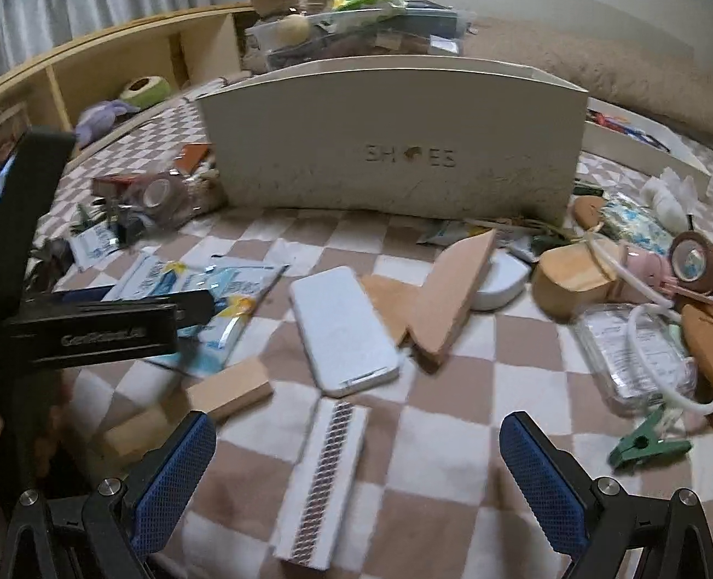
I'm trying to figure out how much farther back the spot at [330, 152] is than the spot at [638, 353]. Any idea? 11.9 cm
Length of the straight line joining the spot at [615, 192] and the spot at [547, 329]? 27.2 cm
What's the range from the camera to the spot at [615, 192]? 29.9 cm
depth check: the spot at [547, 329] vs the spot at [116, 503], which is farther the spot at [547, 329]
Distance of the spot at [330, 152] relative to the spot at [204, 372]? 18.0 cm
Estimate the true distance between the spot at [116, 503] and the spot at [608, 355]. 21.3 cm
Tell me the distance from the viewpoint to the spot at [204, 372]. 15.9 cm
